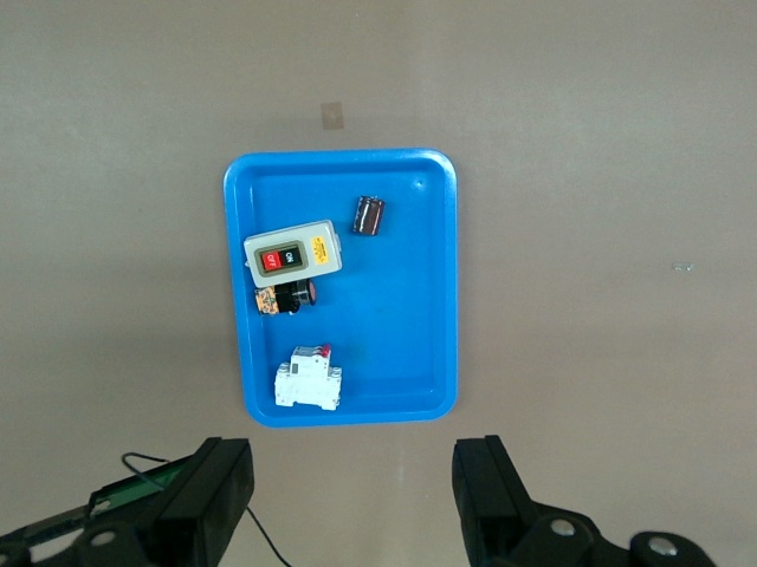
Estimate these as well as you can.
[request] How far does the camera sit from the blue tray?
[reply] 57.8 centimetres
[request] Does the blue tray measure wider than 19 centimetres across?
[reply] yes
